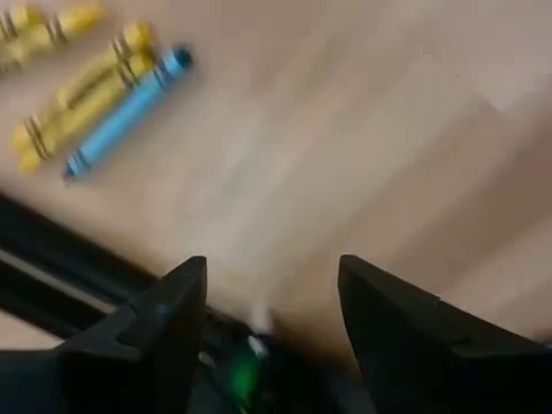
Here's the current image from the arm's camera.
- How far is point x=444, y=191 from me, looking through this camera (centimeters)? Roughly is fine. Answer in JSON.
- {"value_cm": 17}
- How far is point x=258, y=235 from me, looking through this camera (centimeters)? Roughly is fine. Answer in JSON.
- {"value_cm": 19}
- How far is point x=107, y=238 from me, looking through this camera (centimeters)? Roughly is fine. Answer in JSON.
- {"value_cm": 20}
